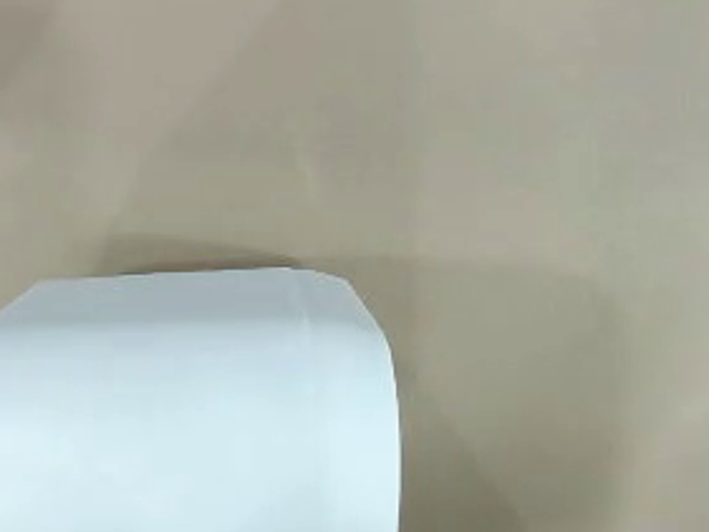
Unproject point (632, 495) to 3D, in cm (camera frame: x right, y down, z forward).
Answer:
(5.3, 4.1, 16.4)

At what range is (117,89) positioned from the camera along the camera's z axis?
14.5 centimetres

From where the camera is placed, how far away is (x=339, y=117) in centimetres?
14.9

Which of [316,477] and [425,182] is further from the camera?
[425,182]

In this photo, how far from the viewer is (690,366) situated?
6.35 inches

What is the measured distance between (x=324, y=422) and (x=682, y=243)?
0.311 feet

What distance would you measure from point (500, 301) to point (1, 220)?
3.37 inches

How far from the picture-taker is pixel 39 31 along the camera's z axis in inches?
5.61

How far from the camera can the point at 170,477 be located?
8.6 centimetres

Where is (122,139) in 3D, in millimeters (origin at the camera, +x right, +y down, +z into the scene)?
(-37, -21, 147)

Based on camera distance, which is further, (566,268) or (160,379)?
(566,268)

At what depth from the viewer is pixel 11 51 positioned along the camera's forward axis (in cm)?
14.3

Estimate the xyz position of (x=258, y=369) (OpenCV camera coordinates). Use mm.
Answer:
(-9, 10, 90)

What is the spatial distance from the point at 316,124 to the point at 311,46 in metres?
0.013

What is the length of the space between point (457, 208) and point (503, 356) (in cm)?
2.7

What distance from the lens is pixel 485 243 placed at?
15.4cm

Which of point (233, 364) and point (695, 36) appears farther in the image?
point (695, 36)

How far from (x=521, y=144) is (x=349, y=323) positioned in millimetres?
68

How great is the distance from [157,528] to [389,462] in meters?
0.024

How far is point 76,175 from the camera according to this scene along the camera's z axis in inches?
5.77

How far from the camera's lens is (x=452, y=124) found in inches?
5.94
